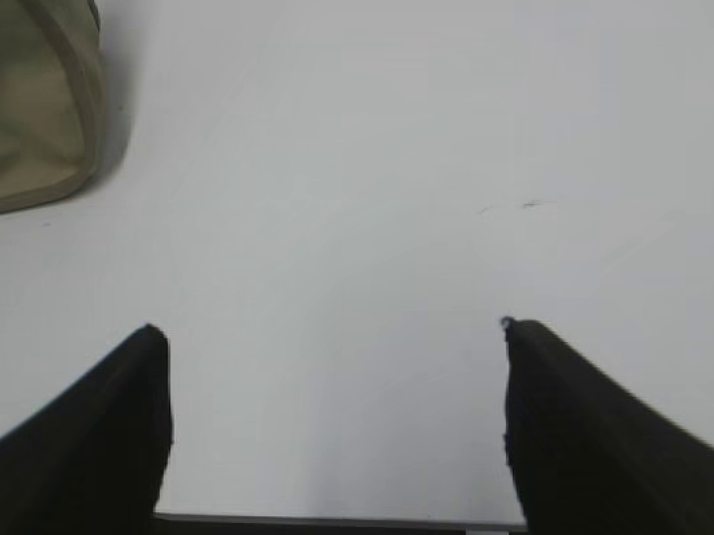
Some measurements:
Q1. I need to know which of pixel (x=117, y=291) and pixel (x=713, y=56) is farther from the camera.
A1. pixel (x=713, y=56)

Q2. Quick one: depth of pixel (x=454, y=20)? Use metres.
A2. 0.474

Q3. Quick one: depth of pixel (x=494, y=132)? Use metres.
A3. 0.421

Q4. From this vantage point, how far off is pixel (x=528, y=22)? Use metres.
A4. 0.472

Q5. Please report the distance between the lens and pixel (x=670, y=338). Use metres.
A5. 0.350

Q6. What's the distance to pixel (x=322, y=468) from the camera position? Use metres.
A6. 0.319

Q7. Tell me how far it is between pixel (x=494, y=132) and pixel (x=713, y=56). Use metres.
A7. 0.167

Q8. How far is pixel (x=528, y=22) to pixel (x=670, y=338)? Use metres.
A8. 0.249

